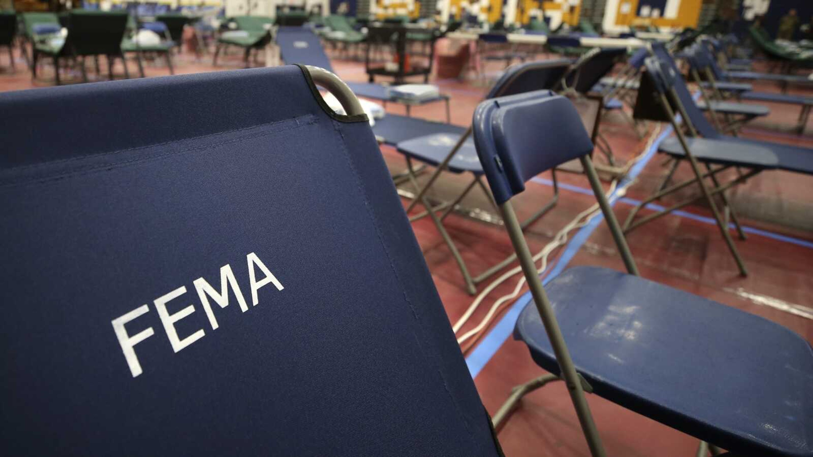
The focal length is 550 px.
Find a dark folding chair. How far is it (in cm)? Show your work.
Location: (466, 157)
Opposite edges: (433, 222), (526, 62)
Span in pixels = sqrt((526 - 433)**2 + (222 - 62)**2) = 185 px
Physical span ~ 62.1 cm
Distance from the camera = focal length * physical span / span in pixels = 550 * 62.1 / 185 = 184.6 cm
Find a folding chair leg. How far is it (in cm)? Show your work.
Location: (701, 181)
Opposite edges: (662, 93), (745, 275)
Span in pixels = sqrt((745 - 662)**2 + (275 - 93)**2) = 200 px
Physical span ~ 67.7 cm
Distance from the camera = focal length * physical span / span in pixels = 550 * 67.7 / 200 = 186.2 cm
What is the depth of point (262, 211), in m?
0.723
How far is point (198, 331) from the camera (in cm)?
65.3
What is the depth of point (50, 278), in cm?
60.8
